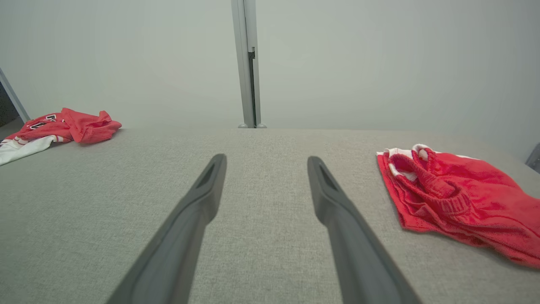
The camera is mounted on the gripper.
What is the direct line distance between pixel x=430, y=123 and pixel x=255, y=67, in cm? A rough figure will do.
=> approximately 60 cm
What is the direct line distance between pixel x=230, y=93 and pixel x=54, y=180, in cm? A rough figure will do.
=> approximately 51 cm
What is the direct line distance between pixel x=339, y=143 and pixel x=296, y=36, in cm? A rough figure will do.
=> approximately 38 cm
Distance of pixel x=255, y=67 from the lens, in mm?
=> approximately 661 mm
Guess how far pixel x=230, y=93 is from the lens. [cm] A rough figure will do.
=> approximately 71 cm
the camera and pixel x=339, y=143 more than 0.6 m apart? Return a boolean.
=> false
